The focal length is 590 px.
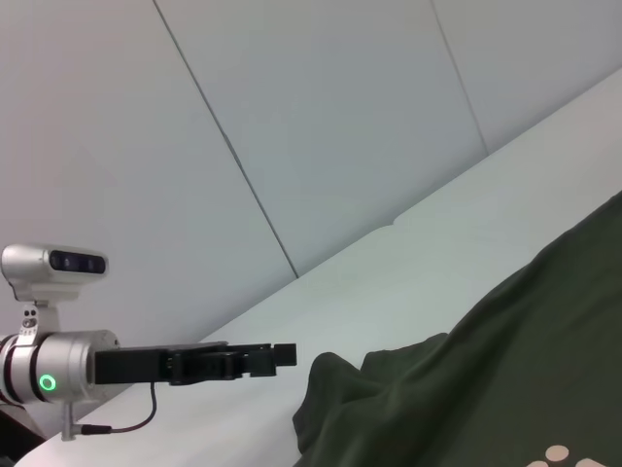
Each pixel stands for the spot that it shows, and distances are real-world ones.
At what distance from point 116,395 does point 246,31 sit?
0.51 meters

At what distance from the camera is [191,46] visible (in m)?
0.77

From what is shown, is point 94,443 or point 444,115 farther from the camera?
point 444,115

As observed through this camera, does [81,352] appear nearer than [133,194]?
Yes

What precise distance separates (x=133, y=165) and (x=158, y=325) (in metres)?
0.22

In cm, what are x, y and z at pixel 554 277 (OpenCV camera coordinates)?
(21.6, 3.8, 54.0)

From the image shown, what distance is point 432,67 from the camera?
920 mm

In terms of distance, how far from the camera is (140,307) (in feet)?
2.59

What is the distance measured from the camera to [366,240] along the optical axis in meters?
0.87

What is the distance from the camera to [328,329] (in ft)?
2.18

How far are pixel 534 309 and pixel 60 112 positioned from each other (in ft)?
1.90

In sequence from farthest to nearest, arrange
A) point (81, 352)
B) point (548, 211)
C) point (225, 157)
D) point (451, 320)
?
point (225, 157) → point (548, 211) → point (451, 320) → point (81, 352)

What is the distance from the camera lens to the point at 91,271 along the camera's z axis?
1.624 feet

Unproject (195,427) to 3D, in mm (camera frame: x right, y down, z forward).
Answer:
(-123, 195, 603)

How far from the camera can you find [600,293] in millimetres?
488

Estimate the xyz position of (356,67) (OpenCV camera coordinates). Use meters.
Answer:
(0.058, -0.248, 0.868)

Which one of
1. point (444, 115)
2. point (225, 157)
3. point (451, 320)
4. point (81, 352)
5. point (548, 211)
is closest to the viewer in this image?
point (81, 352)

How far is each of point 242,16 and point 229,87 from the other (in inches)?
3.71

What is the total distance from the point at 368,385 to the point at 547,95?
28.55 inches

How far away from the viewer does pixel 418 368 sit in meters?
0.49

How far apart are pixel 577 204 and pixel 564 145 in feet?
0.73

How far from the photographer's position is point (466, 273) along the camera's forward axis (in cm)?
63.5

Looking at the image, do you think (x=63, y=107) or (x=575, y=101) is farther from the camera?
(x=575, y=101)
